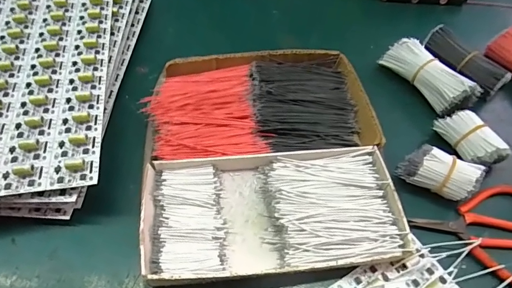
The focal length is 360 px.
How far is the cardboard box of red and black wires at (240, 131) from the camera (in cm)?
33.1
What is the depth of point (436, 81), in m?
0.335
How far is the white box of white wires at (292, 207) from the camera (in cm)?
27.5
